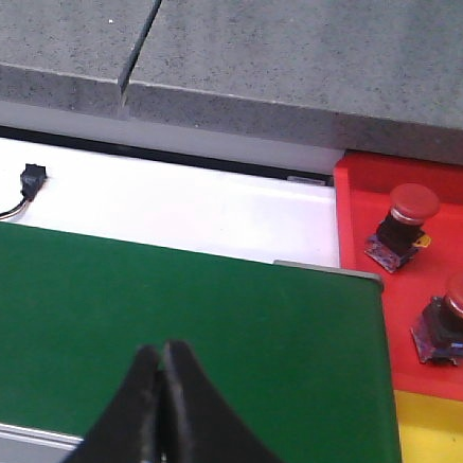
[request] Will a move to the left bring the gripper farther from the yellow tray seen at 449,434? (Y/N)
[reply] Y.
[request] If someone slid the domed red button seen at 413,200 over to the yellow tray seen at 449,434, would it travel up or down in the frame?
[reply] down
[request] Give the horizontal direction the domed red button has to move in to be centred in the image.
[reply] left
